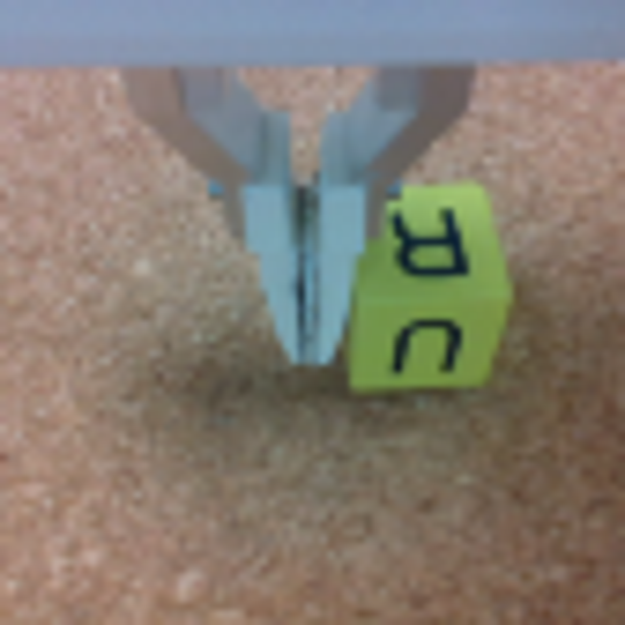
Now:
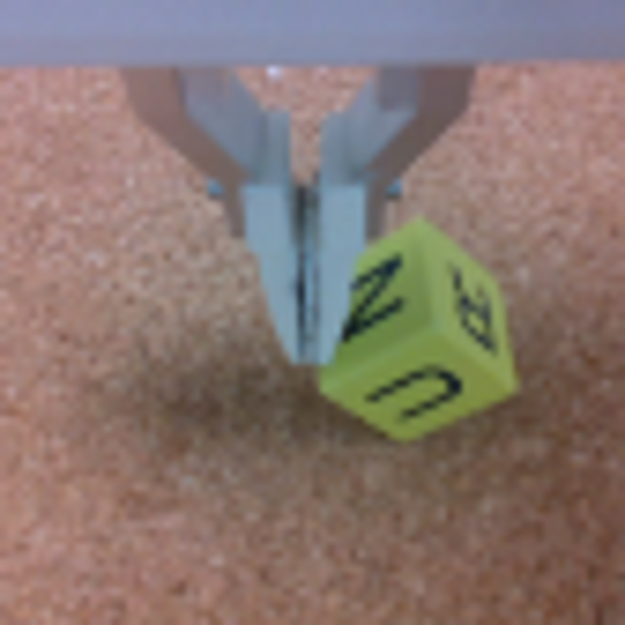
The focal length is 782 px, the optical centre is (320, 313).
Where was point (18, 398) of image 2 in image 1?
[243, 316]
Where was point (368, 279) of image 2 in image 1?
moved
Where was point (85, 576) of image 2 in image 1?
[331, 485]
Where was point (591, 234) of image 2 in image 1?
out of view
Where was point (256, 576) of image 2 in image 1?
[509, 490]
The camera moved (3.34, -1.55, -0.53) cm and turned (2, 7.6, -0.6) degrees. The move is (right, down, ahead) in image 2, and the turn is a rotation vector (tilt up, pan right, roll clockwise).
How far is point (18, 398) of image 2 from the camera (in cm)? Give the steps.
In image 1: (243, 316)
Lens distortion: small
Corrected for the turn = (243, 316) rotated by (-2, -7.6, 0.6) degrees = (136, 342)
Parallax in x = 136 - 18 = 118 px
Pixels from centre = 136 - 320 = -184 px
Depth = (focal length · move right - pixels from centre · move ahead) / parallax = (782 · 3.34 - (-184) · (-0.53)) / 118 = (2611.88 - 97.52) / 118 = 2514.36 / 118 = 21.3 cm
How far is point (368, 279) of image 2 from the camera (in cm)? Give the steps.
In image 1: it moved, so can't triangulate
Depth by eye ≈ 19.0 cm
